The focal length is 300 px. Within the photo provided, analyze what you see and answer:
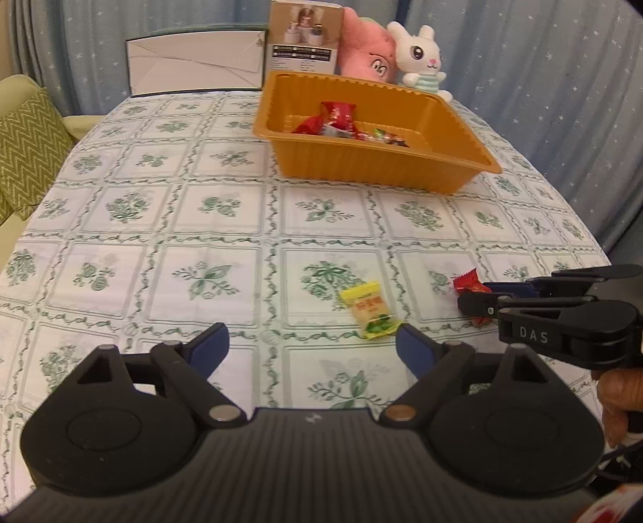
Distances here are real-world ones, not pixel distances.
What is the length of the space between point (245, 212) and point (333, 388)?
17.1 centimetres

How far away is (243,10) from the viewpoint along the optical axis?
641 millimetres

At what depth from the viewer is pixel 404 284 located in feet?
0.771

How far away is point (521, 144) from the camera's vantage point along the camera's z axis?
30.04 inches

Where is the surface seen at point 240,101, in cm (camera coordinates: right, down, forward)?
(-12.1, -25.5, 44.5)

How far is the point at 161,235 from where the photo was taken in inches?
9.34

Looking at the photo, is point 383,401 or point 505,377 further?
point 383,401

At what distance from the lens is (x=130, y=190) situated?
271 millimetres

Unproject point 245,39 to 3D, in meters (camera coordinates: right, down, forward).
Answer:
(-0.117, -0.374, 0.415)

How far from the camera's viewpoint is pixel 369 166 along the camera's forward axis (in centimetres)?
29.2

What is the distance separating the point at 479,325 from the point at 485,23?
853mm

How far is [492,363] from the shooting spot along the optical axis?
0.078 meters

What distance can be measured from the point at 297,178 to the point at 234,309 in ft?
0.551

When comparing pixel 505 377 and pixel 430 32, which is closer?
pixel 505 377

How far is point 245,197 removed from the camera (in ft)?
0.925

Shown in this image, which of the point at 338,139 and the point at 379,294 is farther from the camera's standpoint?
the point at 338,139

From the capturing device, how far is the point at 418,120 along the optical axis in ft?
1.377

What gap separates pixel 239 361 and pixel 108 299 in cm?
11.4

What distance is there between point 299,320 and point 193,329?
0.241 ft

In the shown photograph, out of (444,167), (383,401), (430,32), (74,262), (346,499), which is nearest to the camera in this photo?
(346,499)

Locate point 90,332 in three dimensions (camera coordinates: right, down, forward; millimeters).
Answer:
(-161, 56, 168)

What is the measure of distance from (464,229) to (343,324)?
0.182 m

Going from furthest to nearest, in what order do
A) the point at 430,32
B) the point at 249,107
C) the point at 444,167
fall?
the point at 430,32
the point at 249,107
the point at 444,167
